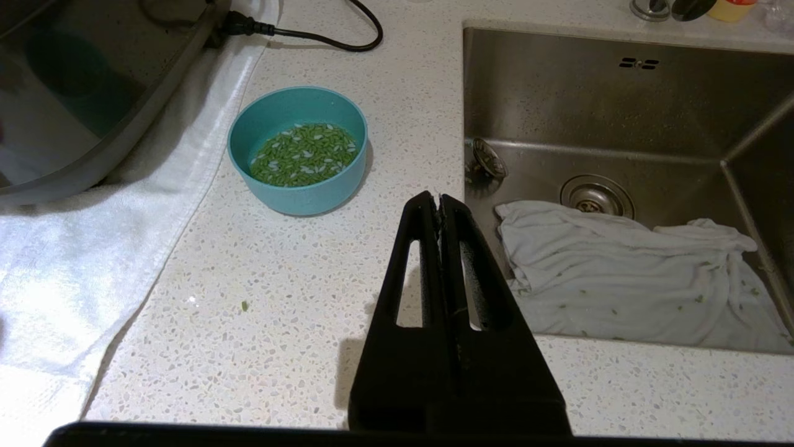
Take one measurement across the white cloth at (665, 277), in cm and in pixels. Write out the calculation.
Real span ≈ 36.2 cm
Edge pixels: (511, 264), (764, 286)
Span in the image = sqrt((764 - 511)^2 + (286 - 264)^2) = 254 px
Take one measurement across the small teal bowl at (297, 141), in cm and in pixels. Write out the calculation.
Real span ≈ 11.5 cm
Edge pixels: (297, 87), (297, 215)
Span in the image = 215 - 87 = 128 px
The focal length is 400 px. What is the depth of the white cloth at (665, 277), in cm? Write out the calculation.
Depth = focal length * real span / span in the image = 400 * 36.2 / 254 = 57.0 cm
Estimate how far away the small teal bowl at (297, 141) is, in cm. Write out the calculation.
Depth = focal length * real span / span in the image = 400 * 11.5 / 128 = 35.9 cm
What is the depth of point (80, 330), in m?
0.294
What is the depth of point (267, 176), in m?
0.349
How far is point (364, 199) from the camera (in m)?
0.361
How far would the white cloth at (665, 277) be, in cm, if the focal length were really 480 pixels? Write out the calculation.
Depth = focal length * real span / span in the image = 480 * 36.2 / 254 = 68.4 cm
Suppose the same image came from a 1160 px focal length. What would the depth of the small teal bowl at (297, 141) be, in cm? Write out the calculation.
Depth = focal length * real span / span in the image = 1160 * 11.5 / 128 = 104.2 cm
